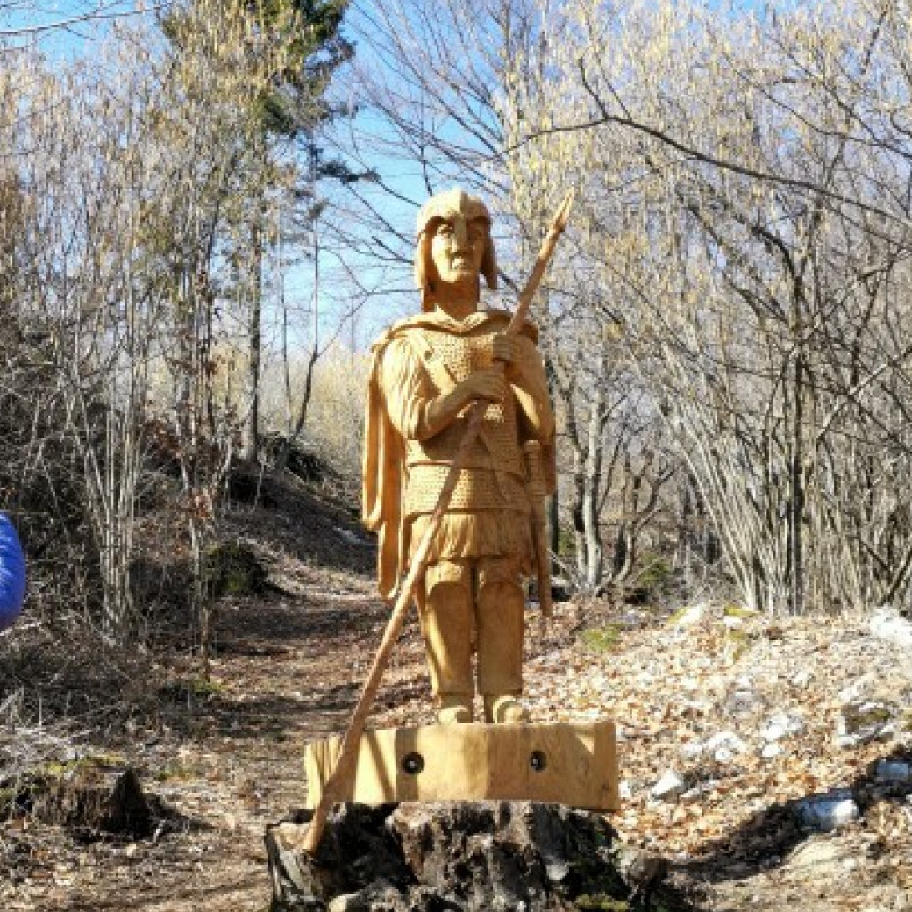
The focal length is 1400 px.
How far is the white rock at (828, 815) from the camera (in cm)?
586.7
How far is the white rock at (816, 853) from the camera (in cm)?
551.2
